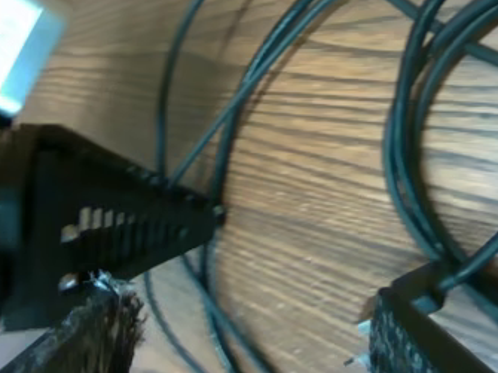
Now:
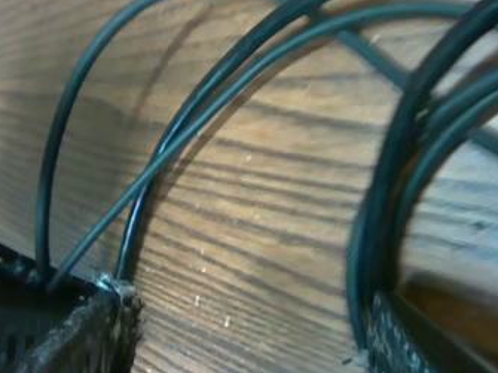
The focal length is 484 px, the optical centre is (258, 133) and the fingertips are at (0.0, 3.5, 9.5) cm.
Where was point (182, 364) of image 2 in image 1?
[269, 244]
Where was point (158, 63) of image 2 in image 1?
[232, 22]
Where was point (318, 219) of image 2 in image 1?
[371, 125]
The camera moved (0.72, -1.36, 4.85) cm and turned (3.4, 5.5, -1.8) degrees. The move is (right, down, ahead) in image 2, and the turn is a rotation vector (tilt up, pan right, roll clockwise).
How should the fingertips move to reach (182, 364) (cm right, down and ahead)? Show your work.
Match in image 1: (269, 244)
Lens distortion: small
Without the rotation = (269, 244) rotated by (-3.4, -5.5, 1.8) degrees = (218, 275)
Parallax in y = 275 - 364 = -89 px
Pixels from centre = 275 - 133 = 142 px
Depth = (focal length * move down - pixels from centre * move ahead) / parallax = (484 * (-1.36) - 142 * 4.85) / (-89) = (-658.24 - 688.7) / (-89) = -1346.94 / (-89) = 15.1 cm
Right of the camera = (x - centre x) * depth / focal length = (182 - 258) * 15.1 / 484 = -2.4 cm
Down from the camera = (y - centre y) * depth / focal length = (364 - 133) * 15.1 / 484 = 7.2 cm
Offset = (right, down, depth) - fingertips = (-2.4, 7.2, 15.1) - (0.0, 3.5, 9.5) = (-2.4, 3.7, 5.6) cm
Between the fingers? no
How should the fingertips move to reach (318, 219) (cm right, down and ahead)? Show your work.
Match in image 1: (371, 125)
Lens distortion: small
Without the rotation = (371, 125) rotated by (-3.4, -5.5, 1.8) degrees = (323, 156)
Parallax in y = 156 - 219 = -63 px
Pixels from centre = 156 - 133 = 23 px
Depth = (focal length * move down - pixels from centre * move ahead) / parallax = (484 * (-1.36) - 23 * 4.85) / (-63) = (-658.24 - 111.55) / (-63) = -769.79 / (-63) = 12.2 cm
Right of the camera = (x - centre x) * depth / focal length = (318 - 258) * 12.2 / 484 = 1.5 cm
Down from the camera = (y - centre y) * depth / focal length = (219 - 133) * 12.2 / 484 = 2.2 cm
Offset = (right, down, depth) - fingertips = (1.5, 2.2, 12.2) - (0.0, 3.5, 9.5) = (1.5, -1.3, 2.7) cm
Between the fingers? no
